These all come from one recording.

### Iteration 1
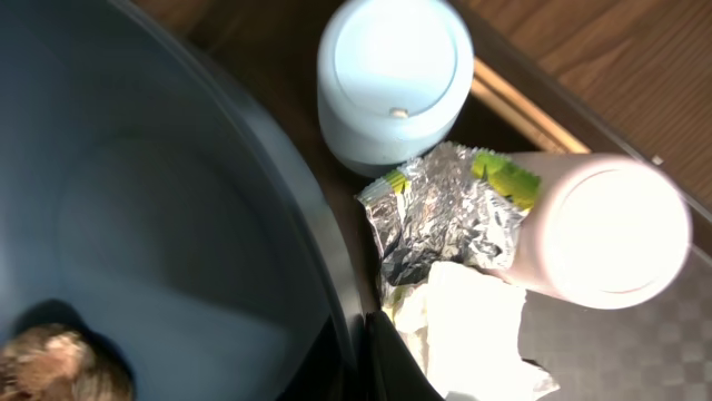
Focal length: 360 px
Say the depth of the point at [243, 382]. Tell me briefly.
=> The camera depth at the point at [243, 382] is 12.7 centimetres.

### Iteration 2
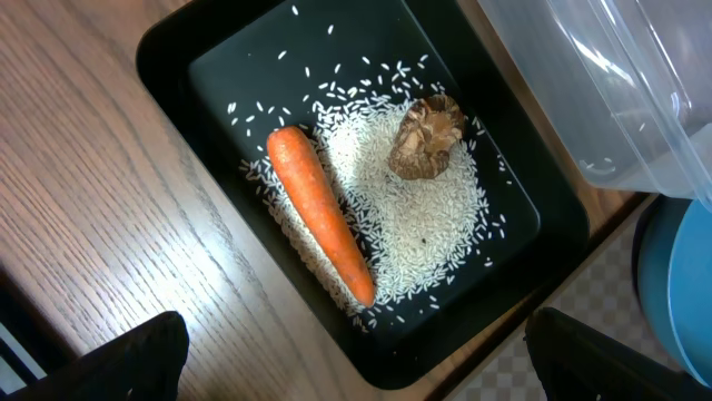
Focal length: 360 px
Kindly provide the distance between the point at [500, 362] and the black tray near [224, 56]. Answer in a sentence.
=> The segment joining the point at [500, 362] and the black tray near [224, 56] has a length of 30.6 centimetres.
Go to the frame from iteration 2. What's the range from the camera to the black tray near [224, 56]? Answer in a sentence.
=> The camera depth at the black tray near [224, 56] is 24.6 centimetres.
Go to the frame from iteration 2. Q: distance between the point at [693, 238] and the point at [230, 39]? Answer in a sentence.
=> The real-world distance between the point at [693, 238] and the point at [230, 39] is approximately 39.5 centimetres.
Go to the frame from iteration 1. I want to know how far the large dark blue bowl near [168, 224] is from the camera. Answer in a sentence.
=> The large dark blue bowl near [168, 224] lies at roughly 12.9 centimetres from the camera.
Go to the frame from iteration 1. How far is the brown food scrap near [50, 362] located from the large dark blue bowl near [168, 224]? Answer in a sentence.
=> The brown food scrap near [50, 362] and the large dark blue bowl near [168, 224] are 7.4 centimetres apart.
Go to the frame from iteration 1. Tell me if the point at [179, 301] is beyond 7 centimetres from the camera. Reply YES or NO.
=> YES.
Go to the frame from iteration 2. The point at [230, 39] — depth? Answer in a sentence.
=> The distance from the camera to the point at [230, 39] is 24.6 centimetres.
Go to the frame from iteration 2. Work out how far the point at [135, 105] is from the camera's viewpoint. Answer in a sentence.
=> The z-distance from the camera to the point at [135, 105] is 24.2 centimetres.
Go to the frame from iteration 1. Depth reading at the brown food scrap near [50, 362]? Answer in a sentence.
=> From where the picture was taken, the brown food scrap near [50, 362] is about 13.8 centimetres away.
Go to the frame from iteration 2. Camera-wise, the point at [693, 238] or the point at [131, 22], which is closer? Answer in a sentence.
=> Of the point at [693, 238] and the point at [131, 22], the one in front from the camera's view is the point at [131, 22].
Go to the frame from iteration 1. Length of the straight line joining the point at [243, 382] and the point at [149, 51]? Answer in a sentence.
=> A straight line from the point at [243, 382] to the point at [149, 51] would be 11.1 centimetres long.
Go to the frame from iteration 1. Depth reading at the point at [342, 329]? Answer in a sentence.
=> As far as I can tell, the point at [342, 329] is 7.2 centimetres from the camera.
